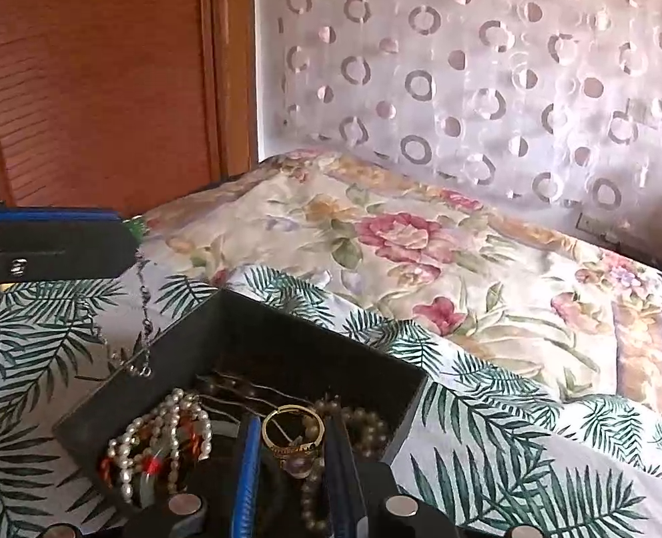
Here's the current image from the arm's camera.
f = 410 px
Operator: Is the spot at <201, 183> further back in the scene than the spot at <472, 191>? True or false?
Robot: false
Operator: Is the spot at <515, 498> further back in the scene than the spot at <153, 288>? True or false?
Robot: false
Operator: Is the spot at <492, 27> further back in the scene than the spot at <152, 187>? True or false?
Robot: true
Operator: please estimate depth for the spot at <260, 259>
Roughly is fine. Use a full sentence.
Robot: In this image, the depth of the spot at <260, 259> is roughly 87 centimetres.
Operator: What is the direct line distance between the spot at <492, 27> and the spot at <152, 187>? Roughly is fine. Use a full sentence.
Robot: Measured in 3D, the distance from the spot at <492, 27> to the spot at <152, 187> is 152 centimetres.
